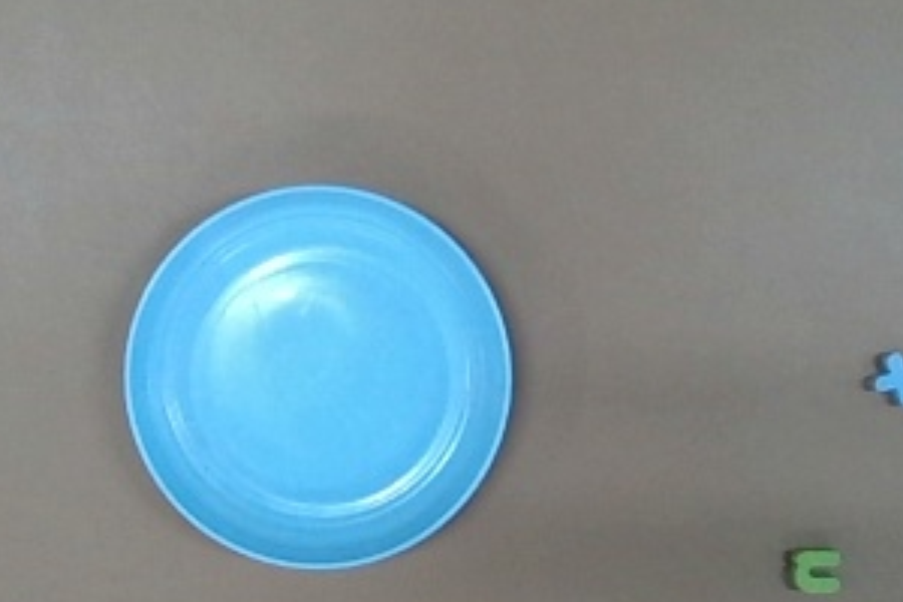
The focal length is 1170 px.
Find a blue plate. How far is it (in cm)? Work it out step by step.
Location: (317, 353)
Edges: (127, 377), (510, 377)
Size in pixels = 510 - 127 = 383 px
True size ~ 19.9 cm
Depth = focal length * true size / size in pixels = 1170 * 19.9 / 383 = 60.8 cm
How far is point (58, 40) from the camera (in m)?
0.613
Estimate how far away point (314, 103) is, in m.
0.616
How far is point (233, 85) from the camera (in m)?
0.615
